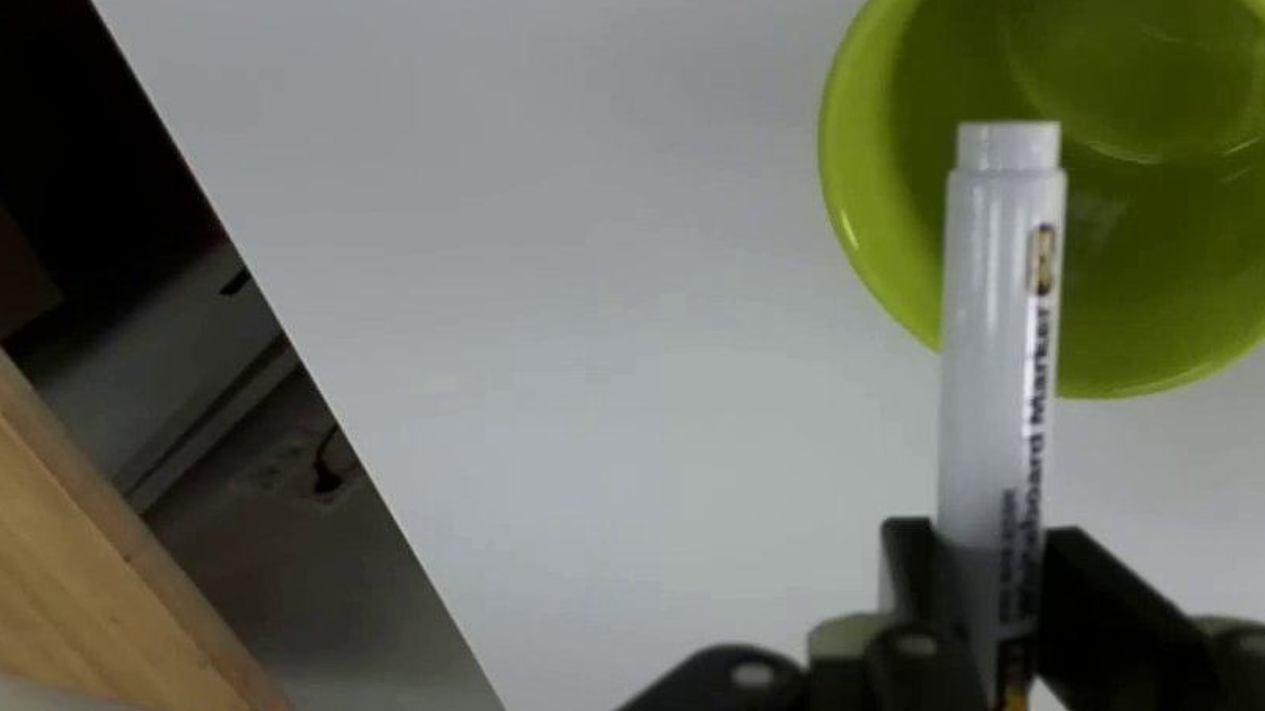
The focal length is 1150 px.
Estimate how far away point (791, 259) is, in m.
0.35
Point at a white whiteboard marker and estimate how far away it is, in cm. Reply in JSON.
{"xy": [998, 361], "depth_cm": 15.1}
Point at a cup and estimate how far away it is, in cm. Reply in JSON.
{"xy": [1177, 255], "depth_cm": 23.0}
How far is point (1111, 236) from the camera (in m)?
0.24
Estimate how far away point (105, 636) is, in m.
1.03
